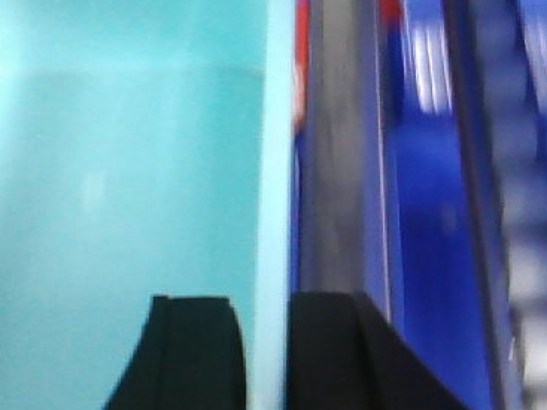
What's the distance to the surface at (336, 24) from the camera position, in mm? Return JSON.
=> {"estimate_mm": 402}
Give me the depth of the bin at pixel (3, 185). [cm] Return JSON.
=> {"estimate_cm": 22.8}
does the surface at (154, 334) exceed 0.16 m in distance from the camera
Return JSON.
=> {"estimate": false}
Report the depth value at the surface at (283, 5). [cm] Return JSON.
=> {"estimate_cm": 14.8}
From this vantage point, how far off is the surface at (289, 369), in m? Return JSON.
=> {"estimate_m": 0.095}
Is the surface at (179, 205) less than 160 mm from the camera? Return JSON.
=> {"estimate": false}
